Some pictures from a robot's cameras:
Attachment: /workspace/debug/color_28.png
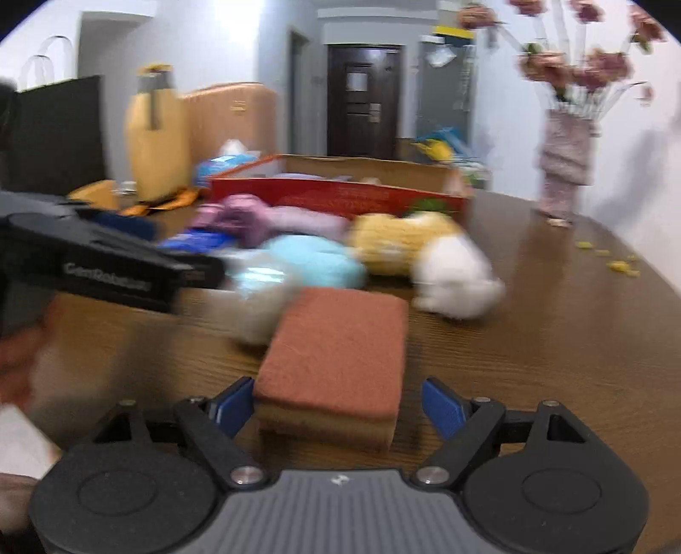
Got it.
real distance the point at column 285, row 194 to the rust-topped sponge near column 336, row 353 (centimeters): 26.7
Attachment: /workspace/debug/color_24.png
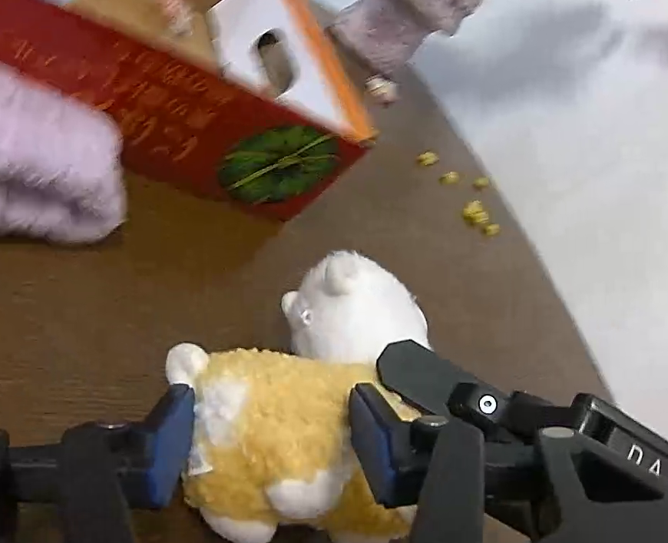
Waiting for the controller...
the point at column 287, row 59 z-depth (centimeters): 35.9
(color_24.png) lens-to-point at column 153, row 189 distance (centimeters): 26.2
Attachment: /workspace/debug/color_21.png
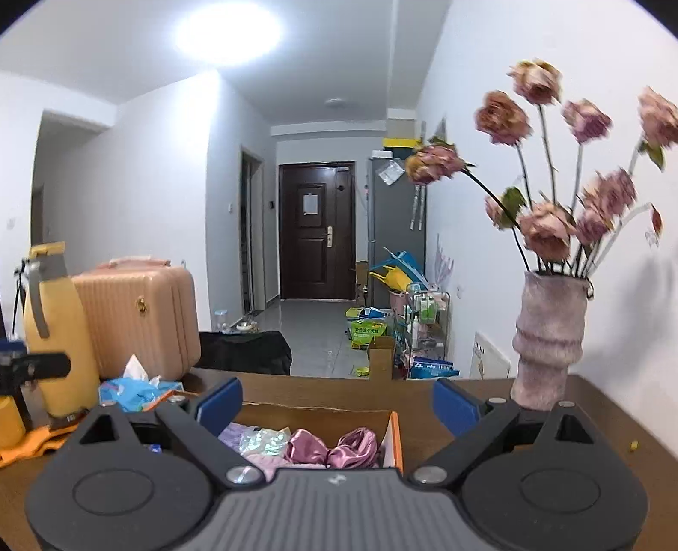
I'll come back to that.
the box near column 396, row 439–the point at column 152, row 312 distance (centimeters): 45.6
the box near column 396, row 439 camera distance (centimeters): 31.2
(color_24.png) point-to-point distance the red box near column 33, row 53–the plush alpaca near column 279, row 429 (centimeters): 16.3
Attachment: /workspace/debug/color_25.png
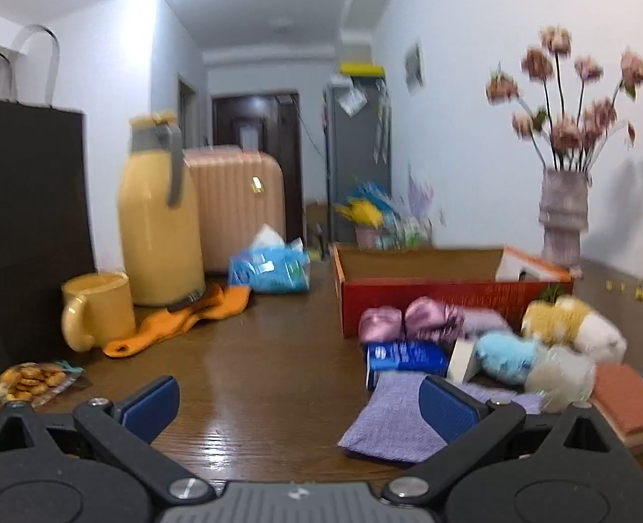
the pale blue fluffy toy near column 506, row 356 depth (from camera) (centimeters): 31.8
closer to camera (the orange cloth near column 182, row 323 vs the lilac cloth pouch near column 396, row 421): lilac cloth pouch
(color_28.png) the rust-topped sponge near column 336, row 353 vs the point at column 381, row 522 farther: rust-topped sponge near column 336, row 353
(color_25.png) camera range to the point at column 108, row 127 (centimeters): 255.0
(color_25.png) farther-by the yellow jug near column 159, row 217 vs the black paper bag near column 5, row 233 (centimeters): 23.5
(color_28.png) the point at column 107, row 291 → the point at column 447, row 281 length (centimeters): 21.5
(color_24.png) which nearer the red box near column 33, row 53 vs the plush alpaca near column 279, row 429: plush alpaca
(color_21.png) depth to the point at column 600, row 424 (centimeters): 36.3
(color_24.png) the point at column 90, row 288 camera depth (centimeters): 20.4
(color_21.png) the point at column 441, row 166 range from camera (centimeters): 34.9
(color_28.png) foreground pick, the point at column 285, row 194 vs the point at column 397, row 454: point at column 397, row 454
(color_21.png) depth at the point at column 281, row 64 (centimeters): 260.9
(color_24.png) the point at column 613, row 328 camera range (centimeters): 64.8
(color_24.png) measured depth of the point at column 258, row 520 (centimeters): 14.5
